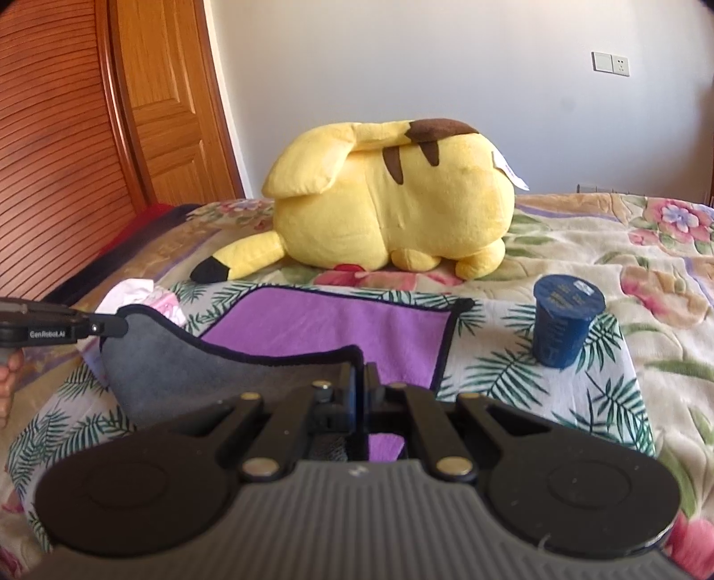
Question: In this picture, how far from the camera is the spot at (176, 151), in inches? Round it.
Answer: ~53 in

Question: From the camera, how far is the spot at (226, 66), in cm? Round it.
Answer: ~144 cm

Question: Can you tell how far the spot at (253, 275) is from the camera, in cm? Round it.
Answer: ~53 cm

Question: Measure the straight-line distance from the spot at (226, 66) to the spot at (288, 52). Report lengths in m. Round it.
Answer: ~0.43 m

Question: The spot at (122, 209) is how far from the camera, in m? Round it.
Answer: ~0.72 m

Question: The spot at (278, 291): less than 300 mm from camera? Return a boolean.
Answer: False

